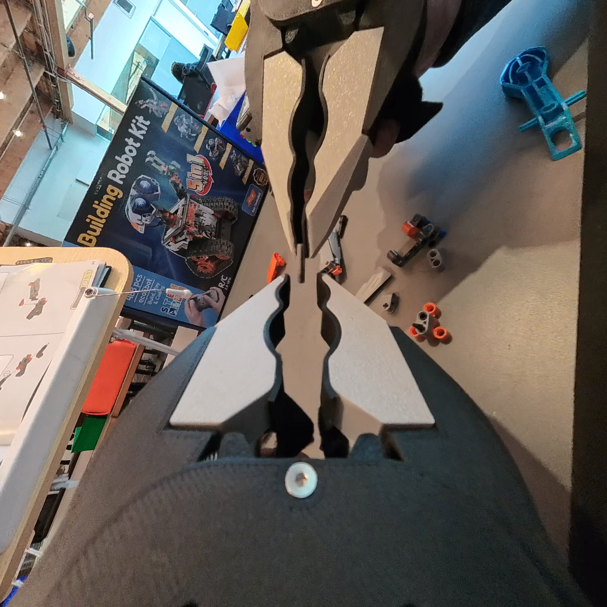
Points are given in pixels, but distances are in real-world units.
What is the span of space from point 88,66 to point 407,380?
793.1cm

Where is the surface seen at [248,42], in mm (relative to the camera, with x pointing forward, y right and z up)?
(138, -29, 141)

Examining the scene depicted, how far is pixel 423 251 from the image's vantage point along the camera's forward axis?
195mm

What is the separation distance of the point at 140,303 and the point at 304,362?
0.280 metres

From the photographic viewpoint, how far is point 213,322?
44.1cm

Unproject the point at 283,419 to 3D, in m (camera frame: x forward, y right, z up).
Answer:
(0.221, -0.018, -0.100)

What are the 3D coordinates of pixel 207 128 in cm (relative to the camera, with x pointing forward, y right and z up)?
(41.0, -15.5, 28.2)

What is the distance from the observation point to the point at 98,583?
0.124 feet

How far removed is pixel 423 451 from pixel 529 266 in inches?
5.56

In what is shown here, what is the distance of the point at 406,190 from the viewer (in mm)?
228

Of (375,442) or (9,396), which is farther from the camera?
(9,396)

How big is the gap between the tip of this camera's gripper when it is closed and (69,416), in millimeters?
248

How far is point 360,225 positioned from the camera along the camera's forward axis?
0.257m

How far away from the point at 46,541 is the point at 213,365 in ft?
8.156

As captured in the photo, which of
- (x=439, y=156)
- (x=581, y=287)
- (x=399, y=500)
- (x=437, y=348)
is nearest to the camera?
(x=399, y=500)

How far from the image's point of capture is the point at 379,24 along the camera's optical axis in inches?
4.23

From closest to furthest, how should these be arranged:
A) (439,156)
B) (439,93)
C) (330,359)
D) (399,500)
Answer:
(399,500)
(330,359)
(439,156)
(439,93)

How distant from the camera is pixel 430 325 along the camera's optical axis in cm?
16.1

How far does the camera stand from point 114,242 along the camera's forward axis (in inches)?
13.93

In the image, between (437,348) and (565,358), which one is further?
(437,348)

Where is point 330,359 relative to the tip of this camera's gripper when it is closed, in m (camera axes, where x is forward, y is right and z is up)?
(-0.071, 0.008, -0.033)

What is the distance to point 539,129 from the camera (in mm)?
162

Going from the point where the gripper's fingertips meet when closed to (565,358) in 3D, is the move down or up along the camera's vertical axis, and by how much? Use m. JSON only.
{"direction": "down", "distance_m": 0.041}

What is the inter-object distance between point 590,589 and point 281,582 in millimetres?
126

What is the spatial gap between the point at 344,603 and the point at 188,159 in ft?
1.593

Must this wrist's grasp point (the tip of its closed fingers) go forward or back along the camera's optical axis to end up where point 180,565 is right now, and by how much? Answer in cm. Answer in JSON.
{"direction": "back", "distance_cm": 11.2}

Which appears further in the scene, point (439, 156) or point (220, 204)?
point (220, 204)
